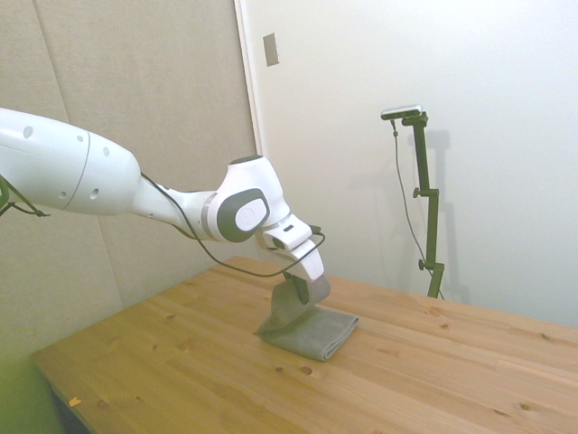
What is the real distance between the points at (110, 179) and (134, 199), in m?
0.06
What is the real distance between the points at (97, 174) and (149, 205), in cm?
17.3
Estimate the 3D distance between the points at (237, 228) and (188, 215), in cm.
11.8
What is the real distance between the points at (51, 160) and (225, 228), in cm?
26.7
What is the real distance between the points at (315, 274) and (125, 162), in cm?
38.2
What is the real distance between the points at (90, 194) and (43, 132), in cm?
8.6
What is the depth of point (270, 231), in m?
0.69
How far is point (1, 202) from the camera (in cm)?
36.7
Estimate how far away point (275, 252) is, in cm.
75.7
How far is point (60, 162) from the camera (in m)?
0.41
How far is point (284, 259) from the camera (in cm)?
73.3
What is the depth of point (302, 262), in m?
0.67
